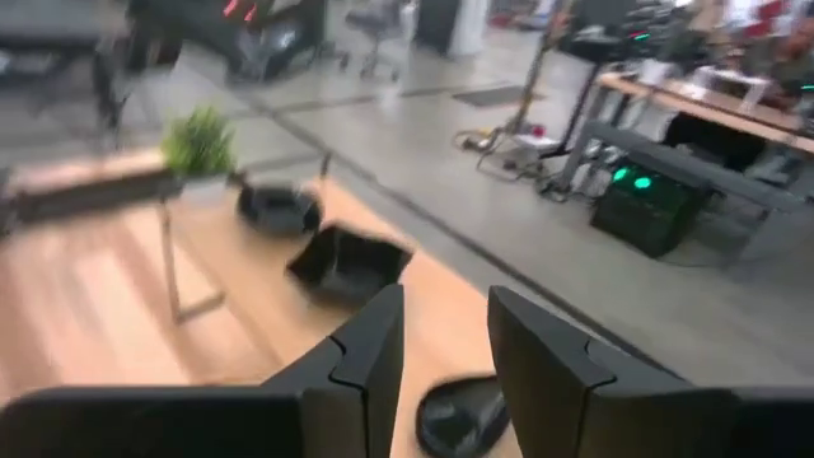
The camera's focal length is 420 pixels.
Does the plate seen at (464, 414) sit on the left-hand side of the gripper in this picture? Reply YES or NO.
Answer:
NO
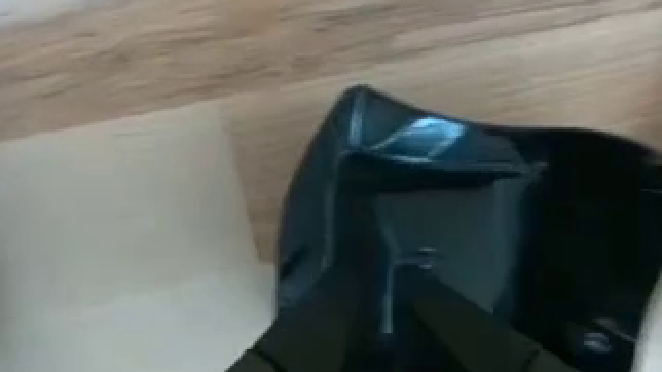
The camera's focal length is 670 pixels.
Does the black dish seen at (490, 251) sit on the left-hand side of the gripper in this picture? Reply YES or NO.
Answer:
NO
